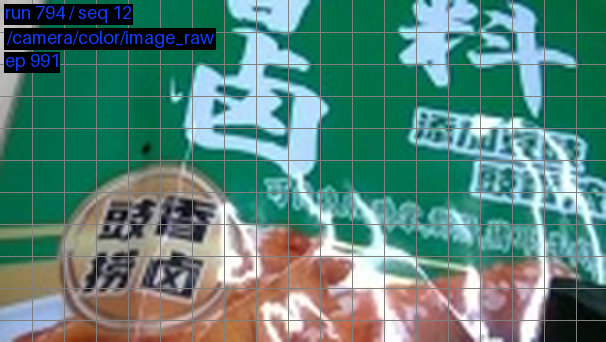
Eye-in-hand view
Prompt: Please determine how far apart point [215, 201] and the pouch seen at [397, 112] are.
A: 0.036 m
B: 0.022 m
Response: A

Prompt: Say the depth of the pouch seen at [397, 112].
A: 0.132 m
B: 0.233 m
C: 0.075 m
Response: A

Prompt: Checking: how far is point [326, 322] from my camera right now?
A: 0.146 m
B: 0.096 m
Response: B

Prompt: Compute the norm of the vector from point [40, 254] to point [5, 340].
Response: 0.014 m

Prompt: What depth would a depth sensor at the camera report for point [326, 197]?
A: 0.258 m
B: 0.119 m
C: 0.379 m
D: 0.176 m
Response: B

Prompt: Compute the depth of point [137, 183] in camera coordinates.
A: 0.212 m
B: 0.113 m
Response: B

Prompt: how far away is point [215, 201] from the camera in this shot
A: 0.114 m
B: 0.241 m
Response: A

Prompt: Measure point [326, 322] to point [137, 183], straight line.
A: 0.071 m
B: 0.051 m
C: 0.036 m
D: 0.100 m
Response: C

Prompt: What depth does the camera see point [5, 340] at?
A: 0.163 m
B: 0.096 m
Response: B

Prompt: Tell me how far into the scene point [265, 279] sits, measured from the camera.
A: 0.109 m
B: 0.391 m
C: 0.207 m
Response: A

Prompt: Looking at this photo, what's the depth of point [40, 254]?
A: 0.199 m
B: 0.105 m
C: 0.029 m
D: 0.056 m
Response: B

